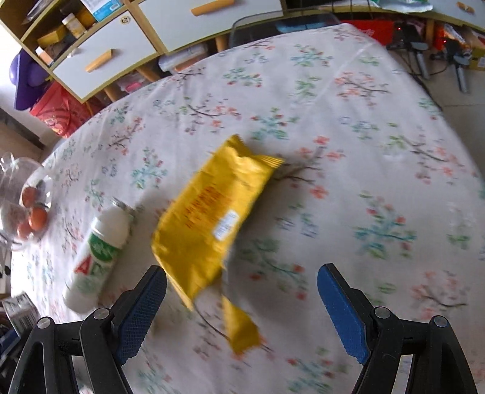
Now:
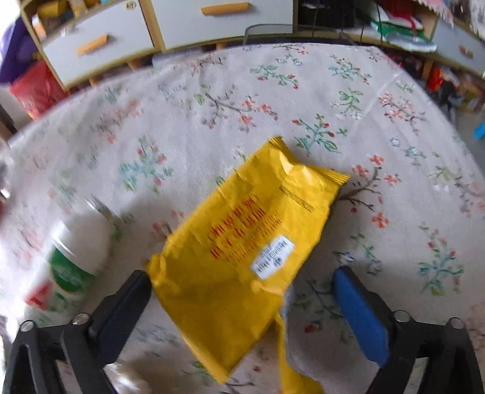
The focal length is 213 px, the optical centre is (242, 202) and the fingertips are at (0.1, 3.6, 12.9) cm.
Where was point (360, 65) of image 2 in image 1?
[323, 49]
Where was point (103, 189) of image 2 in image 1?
[122, 190]
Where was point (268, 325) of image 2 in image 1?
[217, 270]
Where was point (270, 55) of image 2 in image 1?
[240, 57]
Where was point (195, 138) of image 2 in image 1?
[181, 144]
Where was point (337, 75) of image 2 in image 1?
[298, 64]
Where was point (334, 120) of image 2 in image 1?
[287, 110]
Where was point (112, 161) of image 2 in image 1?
[126, 169]
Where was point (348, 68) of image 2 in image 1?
[311, 54]
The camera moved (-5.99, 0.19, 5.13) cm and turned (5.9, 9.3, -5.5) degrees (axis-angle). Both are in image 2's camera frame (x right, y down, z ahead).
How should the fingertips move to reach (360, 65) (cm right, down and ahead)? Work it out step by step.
Match in image 1: (323, 49)
Lens distortion: too large to triangulate
Depth ≈ 19.0 cm
Right of the camera ≈ 14.4 cm
Down from the camera ≈ -16.7 cm
Offset = (right, down, depth) - fingertips = (14.4, -16.7, 19.0) - (0.1, 3.6, 12.9) = (14.3, -20.3, 6.1) cm
Between the fingers? no
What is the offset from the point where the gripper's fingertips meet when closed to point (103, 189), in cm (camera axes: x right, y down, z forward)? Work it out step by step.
Match in image 1: (122, 190)
Lens distortion: large, but it mostly cancels out here
With the camera's turn undone = (122, 190) rotated by (-5.9, -9.3, 5.5) degrees = (73, 197)
Shift in x = 73 - 103 = -30 px
Pixels from centre = 73 - 242 = -169 px
Depth = (focal length · move right - pixels from centre · move ahead) / shift = (213 · (-5.99) - (-169) · 5.13) / (-30) = (-1275.87 - (-866.97)) / (-30) = -408.9 / (-30) = 13.6 cm
Right of the camera ≈ -10.5 cm
Down from the camera ≈ -1.0 cm
Offset = (right, down, depth) - fingertips = (-10.5, -1.0, 13.6) - (0.1, 3.6, 12.9) = (-10.6, -4.6, 0.7) cm
Between the fingers? no
